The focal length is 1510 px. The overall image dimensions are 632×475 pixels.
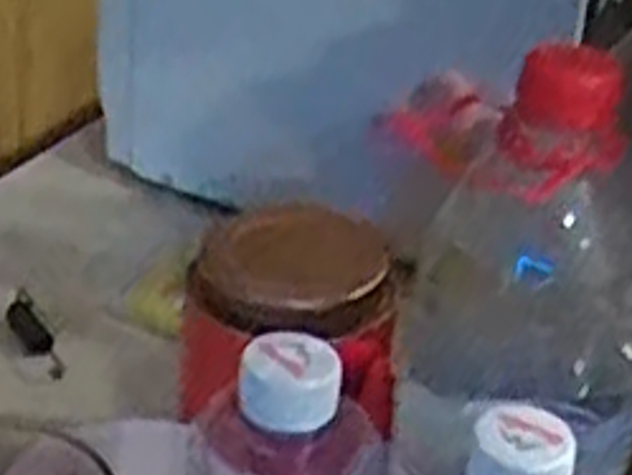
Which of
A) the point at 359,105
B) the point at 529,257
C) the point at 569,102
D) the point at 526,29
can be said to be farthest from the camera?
the point at 359,105

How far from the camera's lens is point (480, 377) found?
1.764ft

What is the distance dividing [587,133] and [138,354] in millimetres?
444

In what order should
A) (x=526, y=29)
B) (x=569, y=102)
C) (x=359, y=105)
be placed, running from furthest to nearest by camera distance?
(x=359, y=105)
(x=526, y=29)
(x=569, y=102)

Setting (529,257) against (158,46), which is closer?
(529,257)

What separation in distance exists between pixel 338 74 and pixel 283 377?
0.478 m

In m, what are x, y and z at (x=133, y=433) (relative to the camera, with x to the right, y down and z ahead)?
(-0.087, 0.093, 0.721)

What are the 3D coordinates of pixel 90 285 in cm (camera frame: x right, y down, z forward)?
(-13.9, 3.0, 93.3)

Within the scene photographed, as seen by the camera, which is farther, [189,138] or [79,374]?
[189,138]

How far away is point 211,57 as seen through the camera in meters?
0.971

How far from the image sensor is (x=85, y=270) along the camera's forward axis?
941 millimetres

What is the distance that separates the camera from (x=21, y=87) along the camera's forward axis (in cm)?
227.3

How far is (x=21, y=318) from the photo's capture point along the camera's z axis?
0.878 m

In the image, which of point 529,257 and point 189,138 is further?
point 189,138

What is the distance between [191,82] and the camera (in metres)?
0.992

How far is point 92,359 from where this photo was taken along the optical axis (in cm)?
85.9

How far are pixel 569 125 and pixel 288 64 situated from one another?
48.3 centimetres

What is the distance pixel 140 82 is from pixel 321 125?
0.131 meters

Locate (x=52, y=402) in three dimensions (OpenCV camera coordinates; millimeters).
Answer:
(-144, 90, 832)

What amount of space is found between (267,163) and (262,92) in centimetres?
5.9

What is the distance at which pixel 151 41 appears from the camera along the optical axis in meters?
0.987

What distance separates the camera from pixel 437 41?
2.858ft

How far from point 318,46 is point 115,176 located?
20.1 cm
